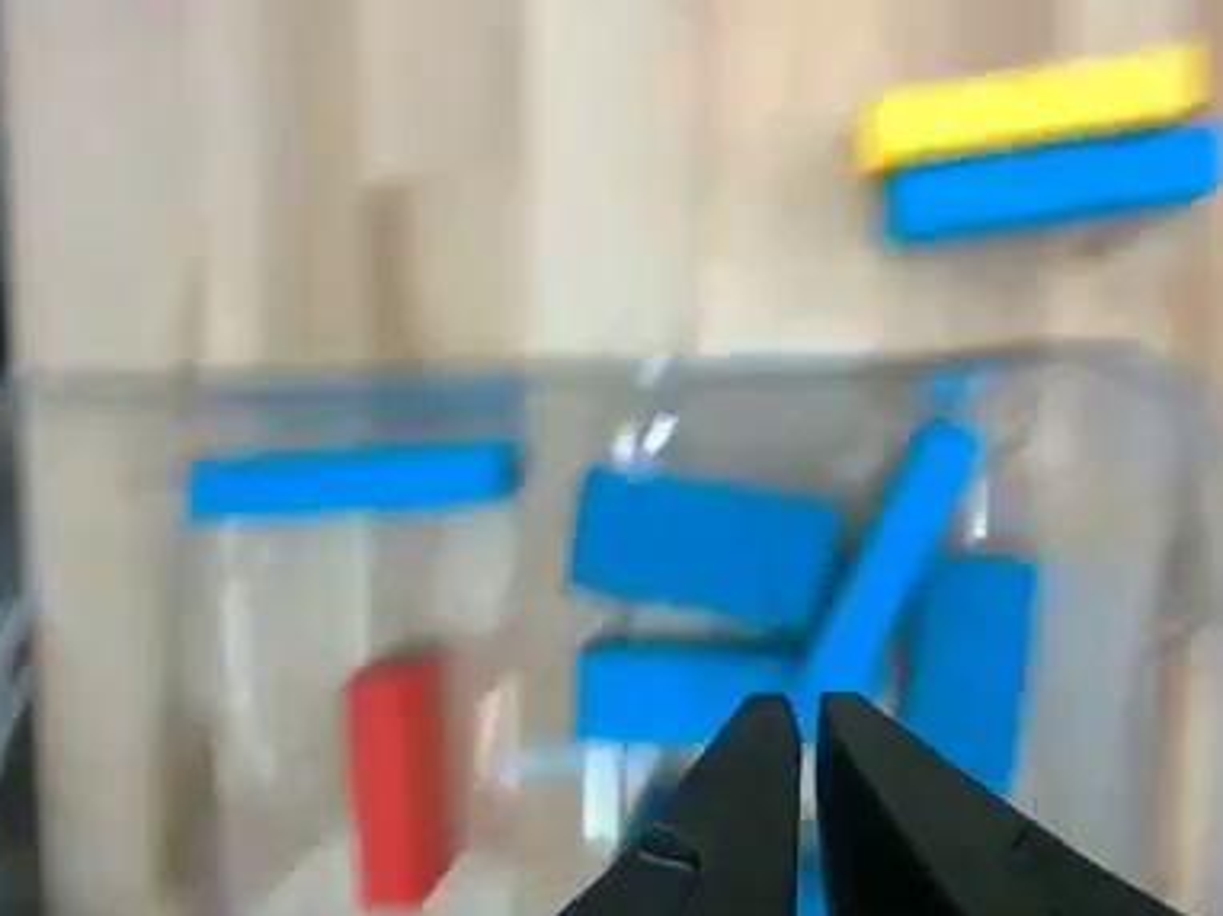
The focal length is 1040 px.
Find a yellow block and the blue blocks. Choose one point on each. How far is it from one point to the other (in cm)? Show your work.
Yellow block: pixel (1035, 107), depth ≈ 23.4 cm
Blue blocks: pixel (779, 626), depth ≈ 25.0 cm
Difference in the image plane ≈ 13.1 cm
Depth difference = 25.0 - 23.4 = 1.6 cm
Distance = √(difference in the image plane² + depth difference²) = √(13.1² + 1.6²) = 13.2 cm
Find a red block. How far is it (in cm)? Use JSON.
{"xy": [395, 779], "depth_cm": 25.4}
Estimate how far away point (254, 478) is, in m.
0.251
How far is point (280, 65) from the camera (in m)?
0.265
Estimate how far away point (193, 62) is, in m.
0.266
